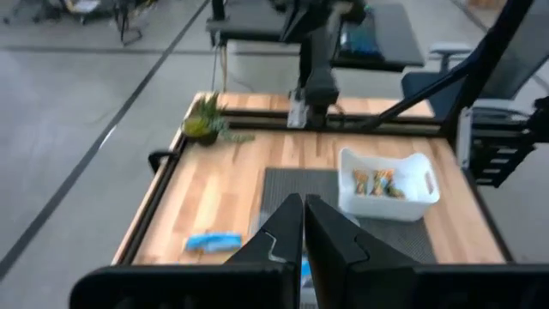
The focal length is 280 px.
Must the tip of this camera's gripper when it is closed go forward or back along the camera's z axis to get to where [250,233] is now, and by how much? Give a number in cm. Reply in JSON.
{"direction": "forward", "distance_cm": 47.2}

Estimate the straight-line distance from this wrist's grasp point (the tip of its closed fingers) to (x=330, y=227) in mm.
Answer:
34

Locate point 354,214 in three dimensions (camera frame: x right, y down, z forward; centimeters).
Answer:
(16.8, 12.3, 60.0)

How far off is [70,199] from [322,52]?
5.842 ft

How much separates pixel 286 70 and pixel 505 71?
5.668 ft

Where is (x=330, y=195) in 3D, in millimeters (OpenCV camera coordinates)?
(125, 89, 645)

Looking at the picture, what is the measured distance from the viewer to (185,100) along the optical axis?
2.363 meters

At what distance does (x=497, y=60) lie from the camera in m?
0.598

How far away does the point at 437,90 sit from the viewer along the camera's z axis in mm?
662

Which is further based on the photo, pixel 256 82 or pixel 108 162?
pixel 256 82

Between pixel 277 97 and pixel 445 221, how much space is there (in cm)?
59.0

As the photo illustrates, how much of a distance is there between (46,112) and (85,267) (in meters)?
1.614

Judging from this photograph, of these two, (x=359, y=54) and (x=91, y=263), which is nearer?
(x=359, y=54)

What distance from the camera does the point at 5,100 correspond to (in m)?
2.436

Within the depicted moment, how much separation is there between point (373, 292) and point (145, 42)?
12.235ft

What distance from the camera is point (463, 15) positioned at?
10.888 ft

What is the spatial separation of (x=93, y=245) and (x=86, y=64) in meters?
2.219

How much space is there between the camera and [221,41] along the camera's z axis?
3.470 ft

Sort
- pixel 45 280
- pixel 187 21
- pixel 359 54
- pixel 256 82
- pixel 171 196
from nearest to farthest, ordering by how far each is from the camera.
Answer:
pixel 171 196
pixel 359 54
pixel 45 280
pixel 256 82
pixel 187 21

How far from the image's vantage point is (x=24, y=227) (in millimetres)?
1572

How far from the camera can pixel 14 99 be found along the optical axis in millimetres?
2453

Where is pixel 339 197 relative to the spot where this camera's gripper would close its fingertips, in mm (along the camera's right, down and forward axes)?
(128, 71, 504)

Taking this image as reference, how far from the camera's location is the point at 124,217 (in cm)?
159.0

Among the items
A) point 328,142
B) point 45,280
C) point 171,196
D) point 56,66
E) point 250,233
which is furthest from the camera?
point 56,66

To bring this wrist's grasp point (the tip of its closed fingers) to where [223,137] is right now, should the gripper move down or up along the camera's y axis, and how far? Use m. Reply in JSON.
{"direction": "up", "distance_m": 0.074}

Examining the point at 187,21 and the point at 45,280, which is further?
the point at 187,21

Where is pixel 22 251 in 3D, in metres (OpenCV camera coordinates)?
(-1.358, 0.507, 1.470)
